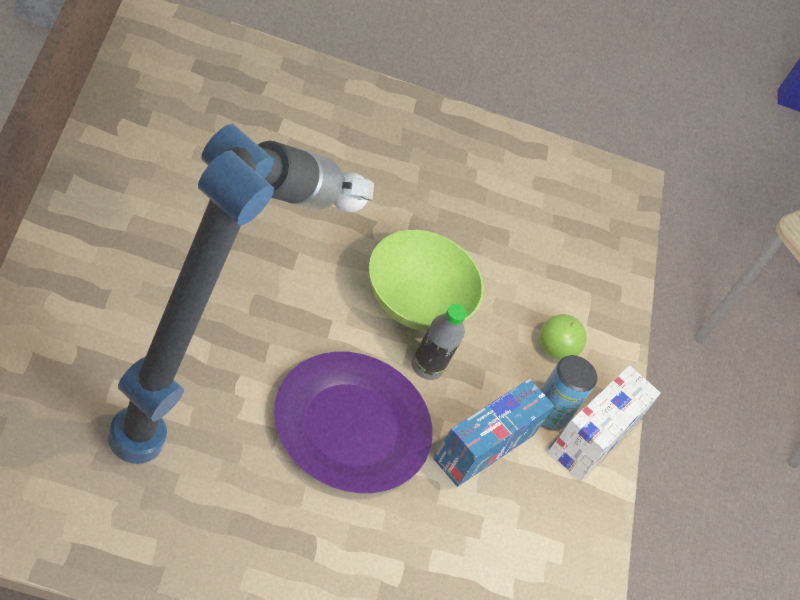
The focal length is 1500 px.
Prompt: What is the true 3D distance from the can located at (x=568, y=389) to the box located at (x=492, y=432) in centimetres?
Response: ~14 centimeters

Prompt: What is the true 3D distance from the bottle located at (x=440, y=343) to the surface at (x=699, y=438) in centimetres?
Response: ~145 centimeters

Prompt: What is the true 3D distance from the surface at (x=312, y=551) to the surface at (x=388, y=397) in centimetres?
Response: ~29 centimeters

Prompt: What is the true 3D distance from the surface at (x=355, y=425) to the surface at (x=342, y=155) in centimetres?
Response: ~54 centimeters

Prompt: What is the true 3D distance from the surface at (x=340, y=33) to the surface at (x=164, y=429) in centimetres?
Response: ~208 centimeters

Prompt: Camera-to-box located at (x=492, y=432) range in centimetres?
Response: ~220 centimeters

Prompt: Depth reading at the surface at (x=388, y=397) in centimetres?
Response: ~229 centimeters

